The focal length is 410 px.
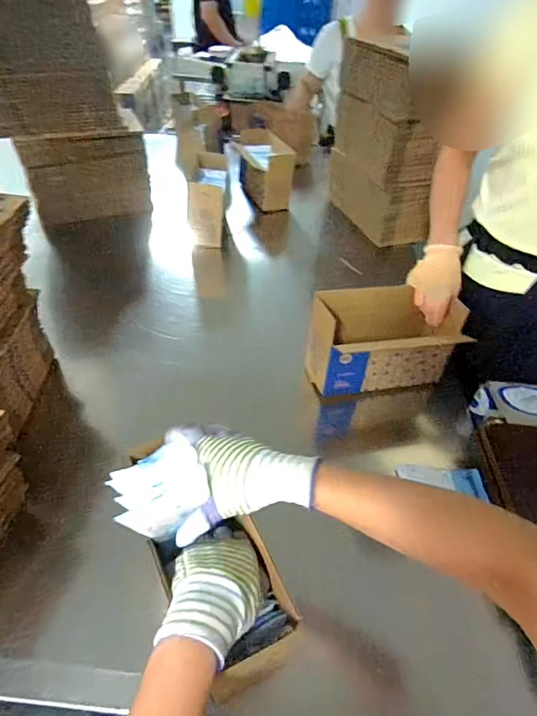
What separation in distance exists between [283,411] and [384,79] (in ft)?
2.897

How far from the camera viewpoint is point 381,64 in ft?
3.409

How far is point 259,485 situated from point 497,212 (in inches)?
24.54

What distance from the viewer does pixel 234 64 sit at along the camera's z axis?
1912 millimetres

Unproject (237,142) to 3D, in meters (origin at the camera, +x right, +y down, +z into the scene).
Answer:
(-0.103, -0.723, 1.393)

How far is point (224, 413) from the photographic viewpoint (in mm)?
1175

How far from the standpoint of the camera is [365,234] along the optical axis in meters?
1.249

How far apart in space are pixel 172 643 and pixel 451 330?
0.640 meters

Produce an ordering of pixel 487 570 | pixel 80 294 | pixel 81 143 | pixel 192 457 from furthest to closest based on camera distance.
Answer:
pixel 80 294 > pixel 81 143 > pixel 192 457 > pixel 487 570

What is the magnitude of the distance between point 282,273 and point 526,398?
26.00 inches

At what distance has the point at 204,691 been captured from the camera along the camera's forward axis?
0.308 metres

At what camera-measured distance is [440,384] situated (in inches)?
32.48

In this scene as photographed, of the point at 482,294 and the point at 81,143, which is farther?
the point at 81,143

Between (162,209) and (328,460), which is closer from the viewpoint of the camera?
(328,460)

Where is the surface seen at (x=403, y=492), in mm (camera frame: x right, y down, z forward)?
(123, 122, 377)

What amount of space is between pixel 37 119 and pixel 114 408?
0.843m

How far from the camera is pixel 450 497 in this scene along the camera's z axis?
0.354 meters

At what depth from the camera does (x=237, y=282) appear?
1127mm

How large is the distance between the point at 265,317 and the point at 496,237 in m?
0.582

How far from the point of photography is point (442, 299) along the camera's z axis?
29.05 inches

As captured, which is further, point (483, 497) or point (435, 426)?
point (435, 426)

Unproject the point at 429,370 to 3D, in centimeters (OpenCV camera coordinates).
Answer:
(30.4, 2.3, 78.5)

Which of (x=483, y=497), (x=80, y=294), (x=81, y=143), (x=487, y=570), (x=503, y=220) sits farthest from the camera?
(x=80, y=294)
